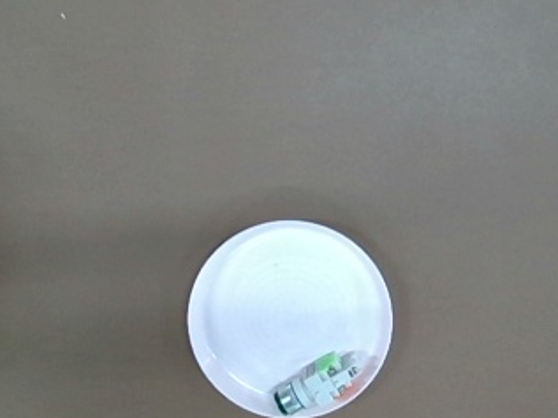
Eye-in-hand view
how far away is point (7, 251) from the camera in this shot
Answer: Approx. 644 mm.
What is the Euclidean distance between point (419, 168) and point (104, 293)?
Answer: Approx. 311 mm.
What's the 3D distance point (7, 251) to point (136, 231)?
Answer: Approx. 121 mm.
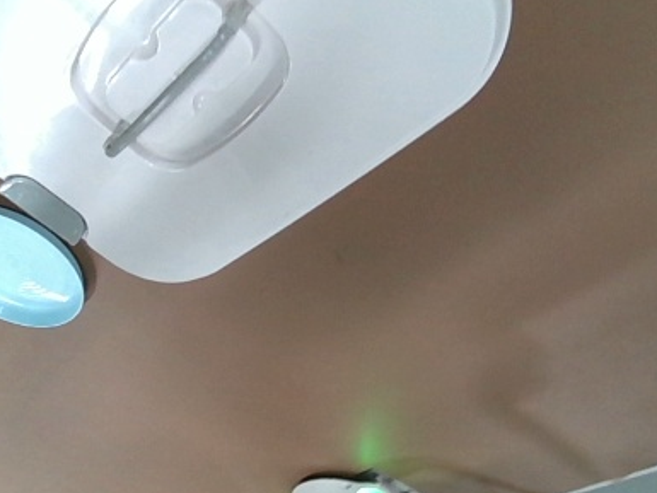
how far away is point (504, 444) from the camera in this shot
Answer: Approx. 857 mm.
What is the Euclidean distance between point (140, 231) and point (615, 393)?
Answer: Approx. 570 mm.
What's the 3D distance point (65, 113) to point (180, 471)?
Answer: Approx. 785 mm.
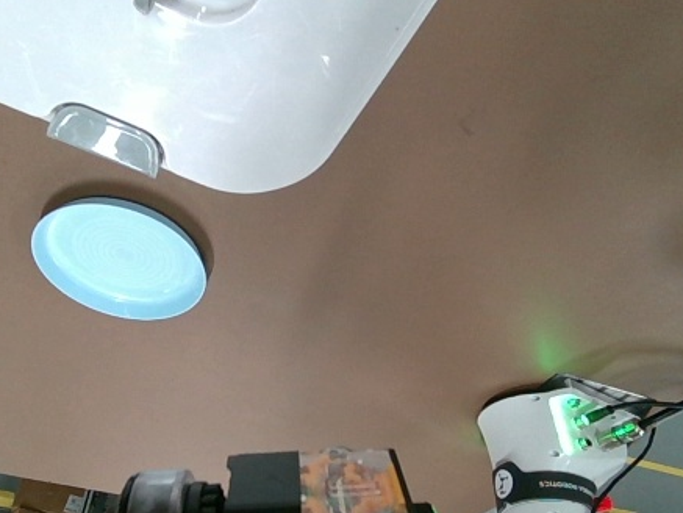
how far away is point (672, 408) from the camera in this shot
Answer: Approx. 814 mm.
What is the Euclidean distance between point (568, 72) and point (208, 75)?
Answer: Approx. 298 mm.
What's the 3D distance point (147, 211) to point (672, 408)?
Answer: Approx. 716 mm.
